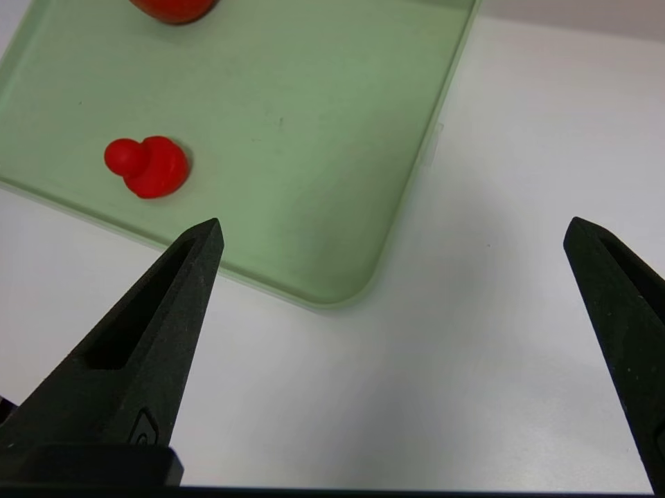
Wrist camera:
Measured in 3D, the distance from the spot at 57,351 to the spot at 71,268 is 61 millimetres.
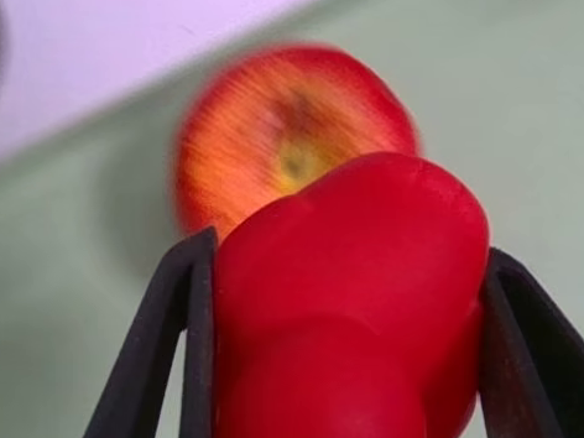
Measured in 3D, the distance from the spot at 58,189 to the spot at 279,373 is 229 millimetres.
